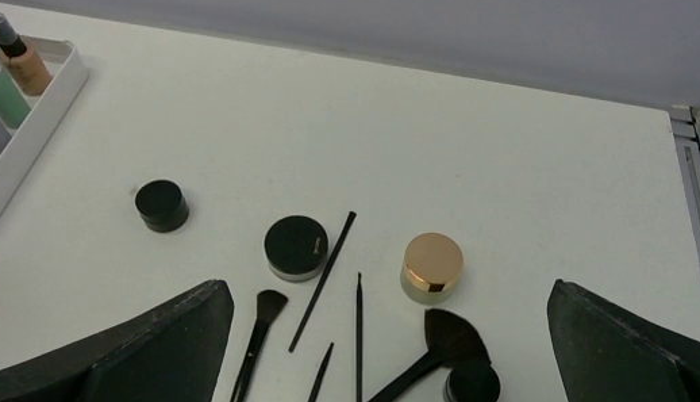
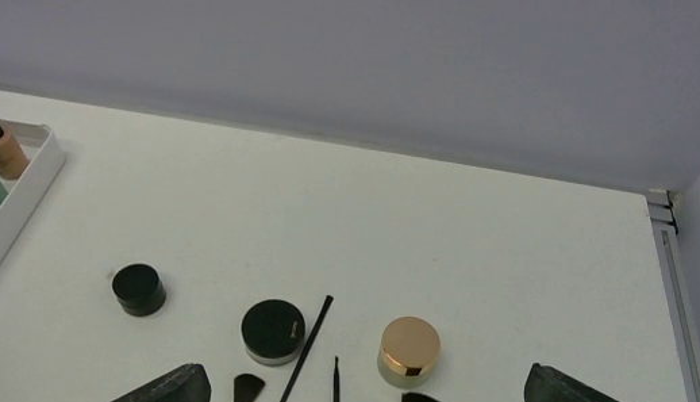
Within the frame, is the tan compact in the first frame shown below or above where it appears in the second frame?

above

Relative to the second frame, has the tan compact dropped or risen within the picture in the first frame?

risen

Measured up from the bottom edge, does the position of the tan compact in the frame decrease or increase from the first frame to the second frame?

decrease

